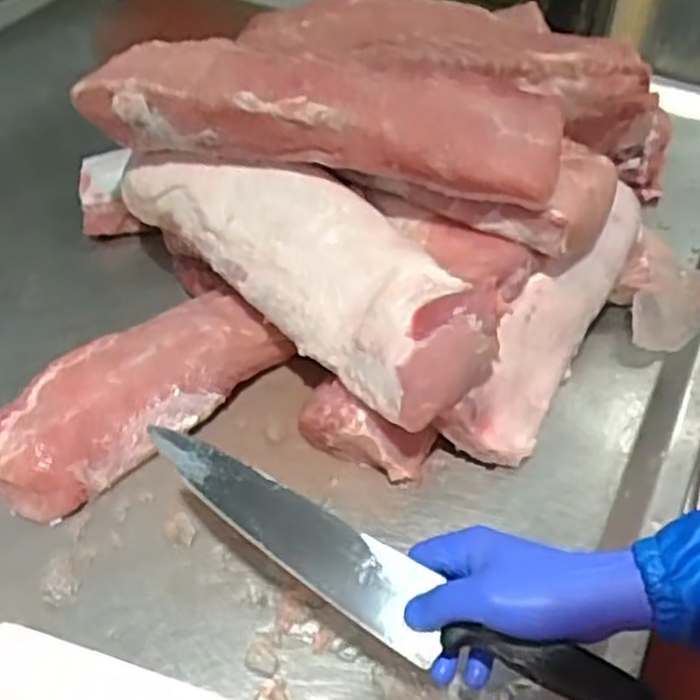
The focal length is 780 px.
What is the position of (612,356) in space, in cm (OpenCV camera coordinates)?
(25.7, 0.7, 76.2)

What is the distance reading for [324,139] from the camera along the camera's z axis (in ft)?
2.169

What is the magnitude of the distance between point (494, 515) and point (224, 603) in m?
0.232

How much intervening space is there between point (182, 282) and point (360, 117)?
275 millimetres

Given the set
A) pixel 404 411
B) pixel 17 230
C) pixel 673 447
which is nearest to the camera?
pixel 404 411

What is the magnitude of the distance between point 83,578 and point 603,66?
72.2cm

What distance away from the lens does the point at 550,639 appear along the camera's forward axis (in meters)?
0.441

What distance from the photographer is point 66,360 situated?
69.7cm

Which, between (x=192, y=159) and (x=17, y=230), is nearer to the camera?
(x=192, y=159)

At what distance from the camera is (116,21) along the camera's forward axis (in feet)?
4.222

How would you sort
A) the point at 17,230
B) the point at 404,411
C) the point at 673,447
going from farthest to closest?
the point at 17,230
the point at 673,447
the point at 404,411

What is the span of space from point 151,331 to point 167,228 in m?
0.103

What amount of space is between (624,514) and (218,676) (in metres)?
0.349

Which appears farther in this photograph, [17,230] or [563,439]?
[17,230]

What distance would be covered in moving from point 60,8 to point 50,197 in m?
0.523

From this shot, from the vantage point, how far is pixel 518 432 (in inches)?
26.22

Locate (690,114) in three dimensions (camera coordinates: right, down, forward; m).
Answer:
(0.452, -0.312, 1.038)

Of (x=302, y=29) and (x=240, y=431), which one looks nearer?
(x=240, y=431)

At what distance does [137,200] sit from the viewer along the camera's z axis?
2.506ft

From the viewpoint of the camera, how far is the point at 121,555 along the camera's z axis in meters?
0.616

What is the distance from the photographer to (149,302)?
32.62 inches

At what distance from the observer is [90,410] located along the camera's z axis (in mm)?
653

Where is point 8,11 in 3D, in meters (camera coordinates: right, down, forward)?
(-0.536, -0.531, 1.227)
